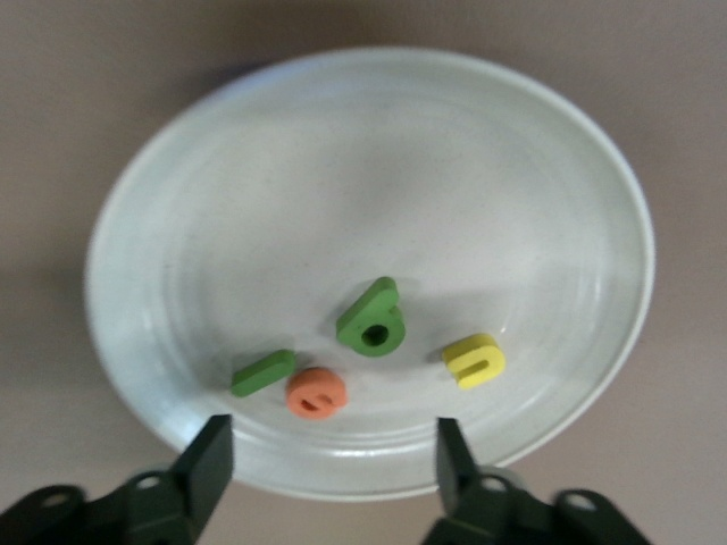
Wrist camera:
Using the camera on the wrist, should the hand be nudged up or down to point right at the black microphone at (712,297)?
Not in this picture.

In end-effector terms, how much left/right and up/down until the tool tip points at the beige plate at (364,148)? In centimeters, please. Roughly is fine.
right 1, up 10

